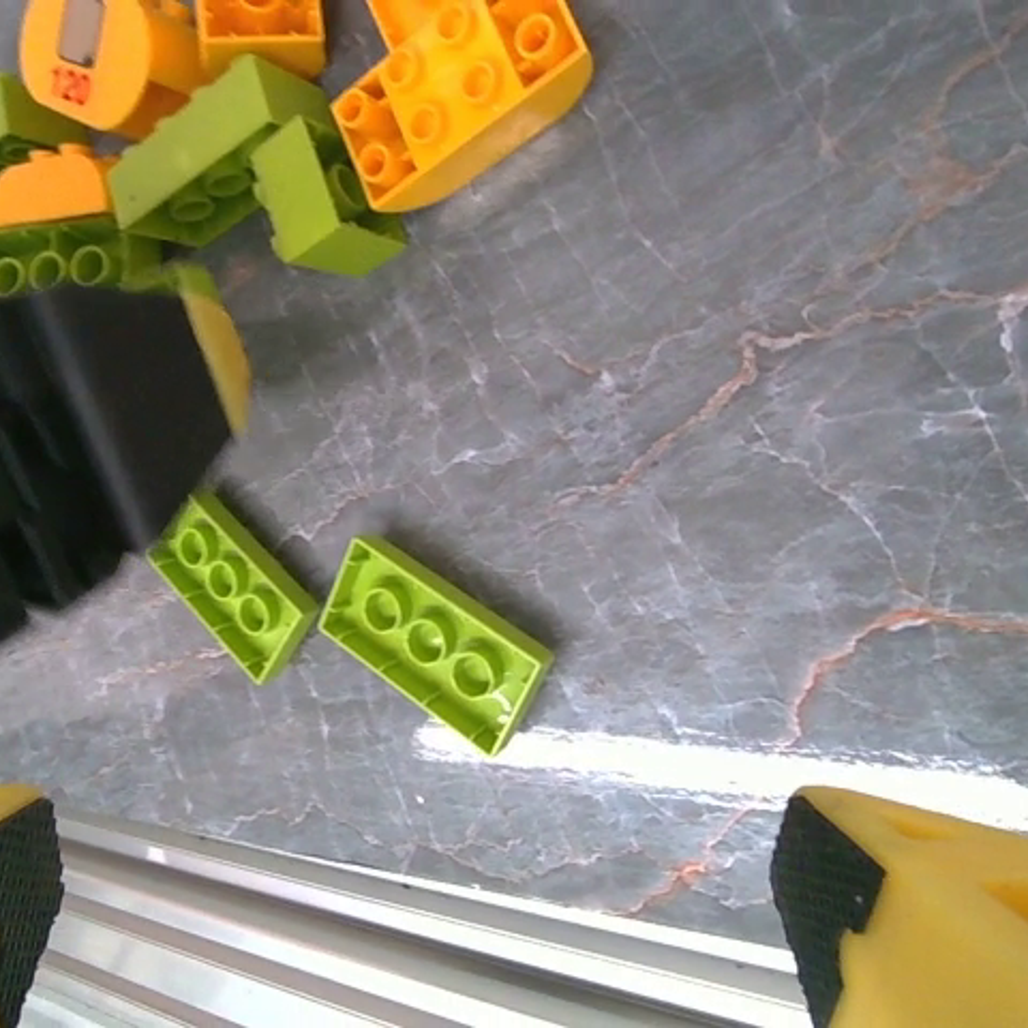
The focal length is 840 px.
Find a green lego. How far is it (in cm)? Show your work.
Pixel: (395, 615)
Endpoints: (336, 579), (526, 707)
Span in the image = sqrt((526 - 336)^2 + (707 - 579)^2) = 229 px
Physical span: about 6.5 cm
Depth = focal length * physical span / span in the image = 840 * 6.5 / 229 = 23.8 cm
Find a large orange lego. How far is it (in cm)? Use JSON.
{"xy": [491, 73], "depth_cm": 18.9}
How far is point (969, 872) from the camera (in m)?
0.069
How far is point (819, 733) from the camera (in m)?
0.187
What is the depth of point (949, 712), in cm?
17.2
